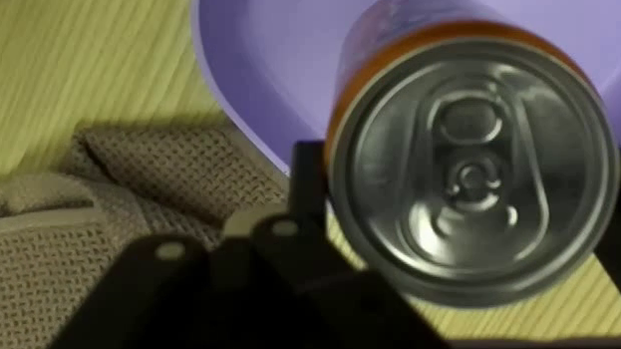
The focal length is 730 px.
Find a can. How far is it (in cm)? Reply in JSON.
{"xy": [474, 152], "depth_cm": 14.4}
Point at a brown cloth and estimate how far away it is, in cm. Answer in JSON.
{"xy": [0, 251], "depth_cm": 32.6}
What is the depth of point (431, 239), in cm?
14.7
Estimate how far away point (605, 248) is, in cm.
15.0
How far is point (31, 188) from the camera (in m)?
0.320
